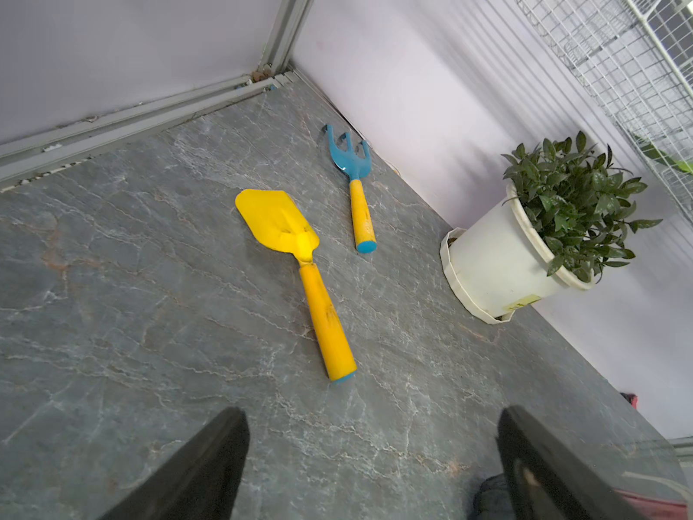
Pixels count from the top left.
Looking at the image, is the yellow shovel at column 279, row 226 situated on the gripper's left or right? Answer: Left.
How far is the potted plant at column 542, row 246 from the end effector fingertips? In mm, please. Answer: 324 mm.
Determine if the end effector, advanced 130 mm along its pointing direction, would still be short of the yellow shovel at column 279, row 226. Answer: Yes.
